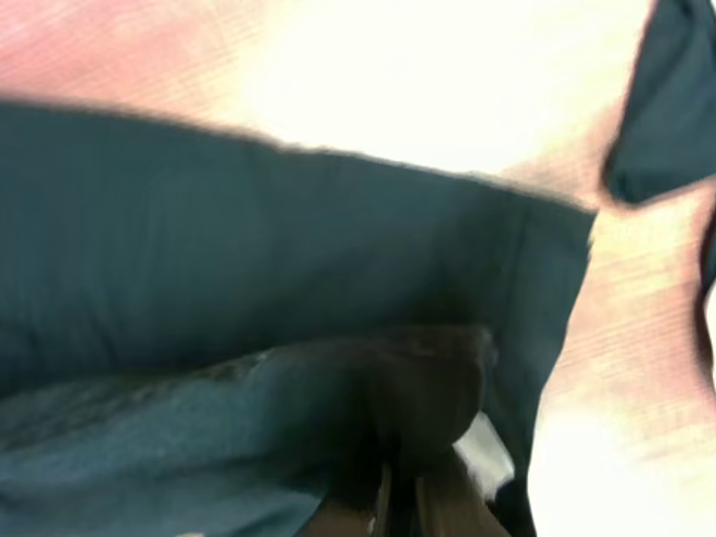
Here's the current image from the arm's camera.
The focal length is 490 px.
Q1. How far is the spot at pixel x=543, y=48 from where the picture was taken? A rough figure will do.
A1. 28 cm from the camera.

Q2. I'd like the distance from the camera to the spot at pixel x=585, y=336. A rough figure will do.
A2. It's 30 cm away.

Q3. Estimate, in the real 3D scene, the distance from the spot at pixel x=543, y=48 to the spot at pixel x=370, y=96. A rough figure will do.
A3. Looks like 11 cm.

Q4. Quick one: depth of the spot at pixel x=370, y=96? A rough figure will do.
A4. Approximately 30 cm.

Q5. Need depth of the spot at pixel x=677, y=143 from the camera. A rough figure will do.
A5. Looks like 26 cm.

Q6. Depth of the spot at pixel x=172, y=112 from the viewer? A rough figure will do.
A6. Roughly 32 cm.

